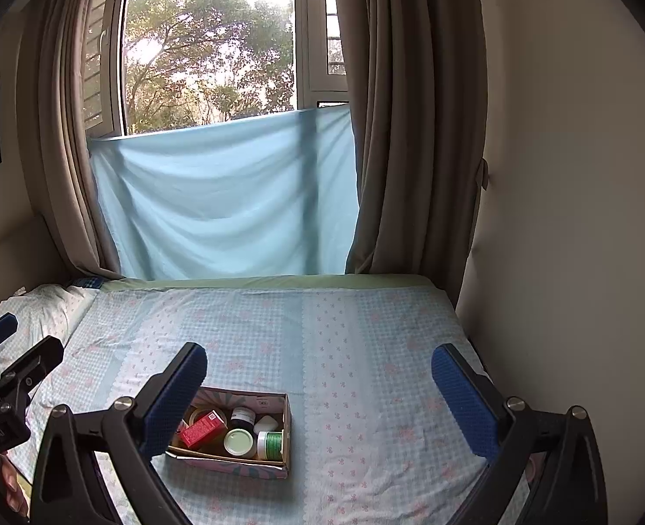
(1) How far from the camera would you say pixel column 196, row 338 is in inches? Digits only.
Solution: 30.2
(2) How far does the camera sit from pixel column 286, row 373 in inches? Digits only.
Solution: 26.5
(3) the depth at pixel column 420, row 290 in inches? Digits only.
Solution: 37.3
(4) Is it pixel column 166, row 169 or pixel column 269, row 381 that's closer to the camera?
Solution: pixel column 269, row 381
